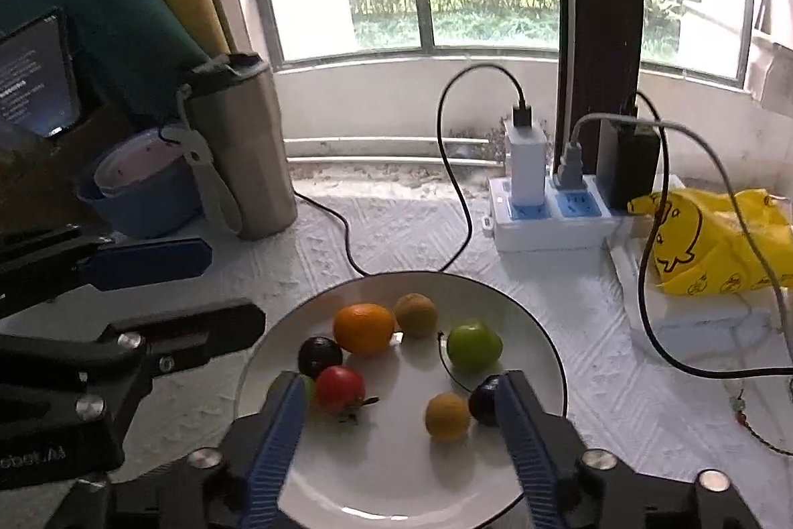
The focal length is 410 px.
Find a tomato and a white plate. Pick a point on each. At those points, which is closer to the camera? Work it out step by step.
Tomato: pixel (339, 387), depth ≈ 21.0 cm
White plate: pixel (408, 509), depth ≈ 17.6 cm
Depths: 17.6 < 21.0
Answer: white plate
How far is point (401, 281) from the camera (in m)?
0.27
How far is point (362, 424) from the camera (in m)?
0.22
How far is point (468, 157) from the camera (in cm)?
167.0
